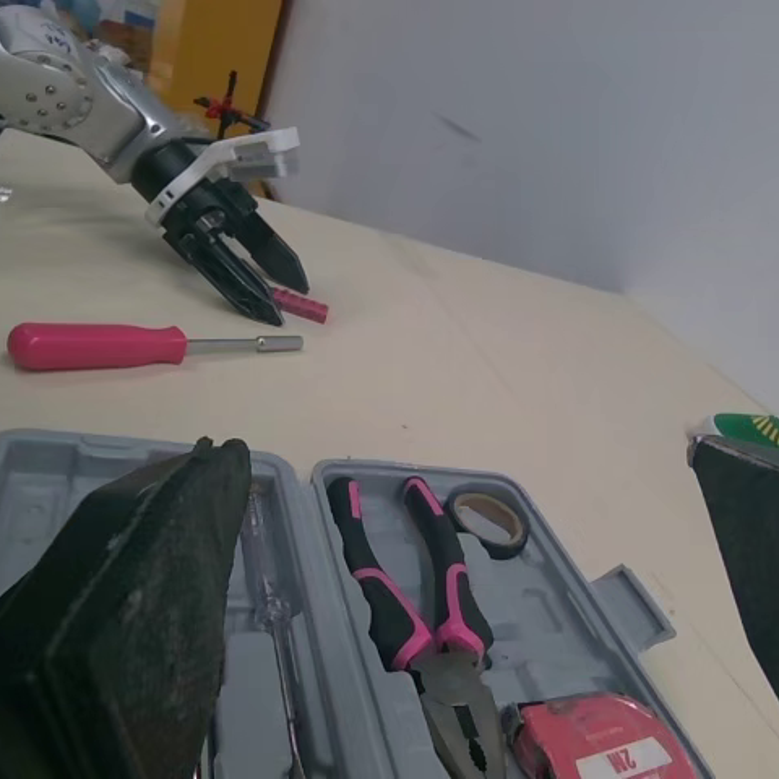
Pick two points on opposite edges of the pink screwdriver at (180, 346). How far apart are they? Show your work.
Physical size ≈ 16.7 cm
Edge pixels: (7, 346), (302, 346)
Apparent size = 302 − 7 = 295 px
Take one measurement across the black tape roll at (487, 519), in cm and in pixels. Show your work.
Physical size ≈ 4.3 cm
Edge pixels: (453, 493), (522, 547)
Apparent size = √((522 − 453)² + (547 − 493)²) = 88 px
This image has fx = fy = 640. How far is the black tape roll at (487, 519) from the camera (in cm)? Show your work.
Depth = focal length × physical size ÷ apparent size = 640 × 4.3 ÷ 88 = 31.3 cm
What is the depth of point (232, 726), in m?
0.183
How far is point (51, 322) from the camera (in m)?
0.350
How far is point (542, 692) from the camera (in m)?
0.235
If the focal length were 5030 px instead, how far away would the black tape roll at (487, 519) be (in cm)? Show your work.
Depth = focal length × physical size ÷ apparent size = 5030 × 4.3 ÷ 88 = 245.8 cm
